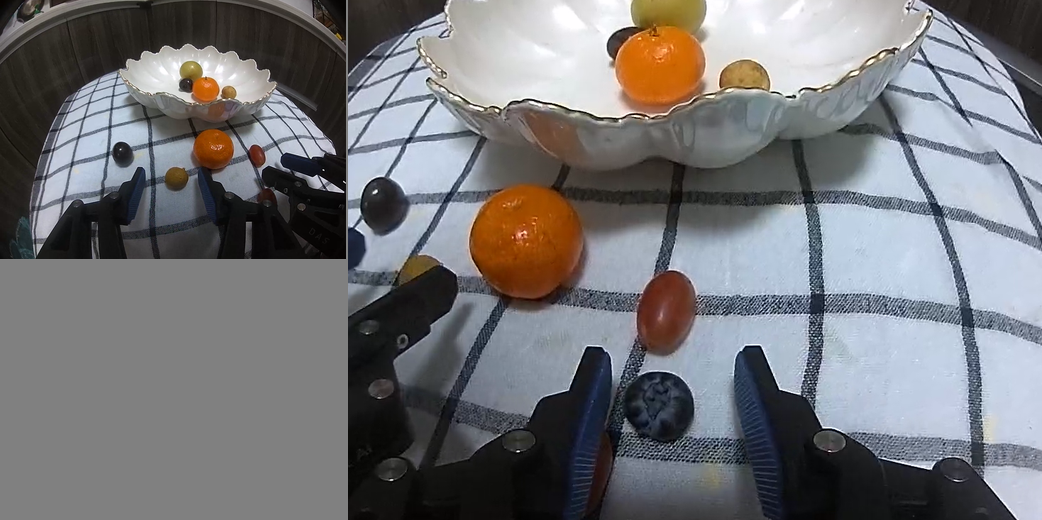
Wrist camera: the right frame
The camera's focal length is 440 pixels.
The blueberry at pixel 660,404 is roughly 0.021 meters across.
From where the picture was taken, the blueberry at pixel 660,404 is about 0.121 meters away.
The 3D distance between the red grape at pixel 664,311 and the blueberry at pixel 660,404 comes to 0.032 meters.
